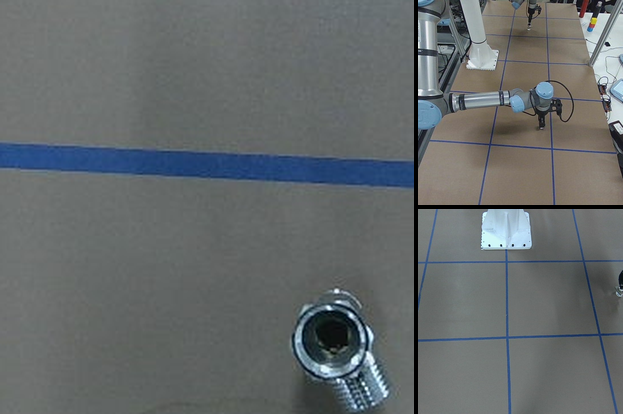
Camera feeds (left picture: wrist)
Along the camera's viewing axis, the spot at pixel <284, 355> is 305 millimetres out.
The camera is separated from the pipe @ <336, 355> by 252 millimetres.
The segment joining the spot at pixel <246, 387> and the spot at pixel <412, 89> has a length of 133 millimetres.
